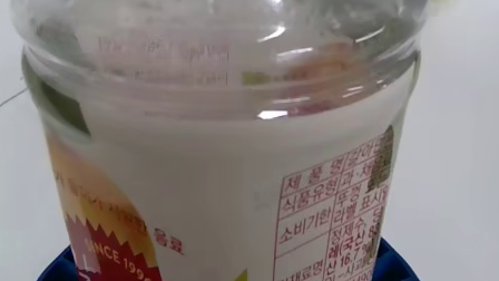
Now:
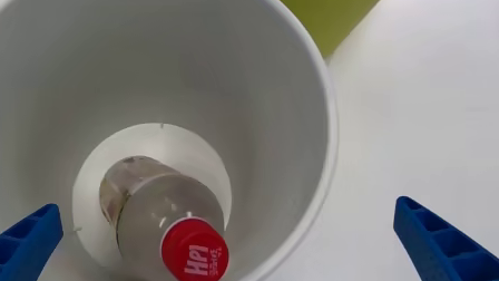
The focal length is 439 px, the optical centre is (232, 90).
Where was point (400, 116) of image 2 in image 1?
[448, 94]
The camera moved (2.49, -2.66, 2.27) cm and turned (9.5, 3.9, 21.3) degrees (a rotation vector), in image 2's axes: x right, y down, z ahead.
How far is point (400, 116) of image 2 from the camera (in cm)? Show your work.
Same point in image 1: (448, 94)
Lens distortion: small
With the camera's turn undone = (448, 94) rotated by (-9.5, -3.9, -21.3) degrees = (413, 93)
Shift in y = 93 - 116 = -23 px
Pixels from centre = 93 - 90 = 3 px
Depth = (focal length * move down - pixels from centre * move ahead) / shift = (439 * (-2.66) - 3 * 2.27) / (-23) = (-1167.74 - 6.81) / (-23) = -1174.55 / (-23) = 51.1 cm
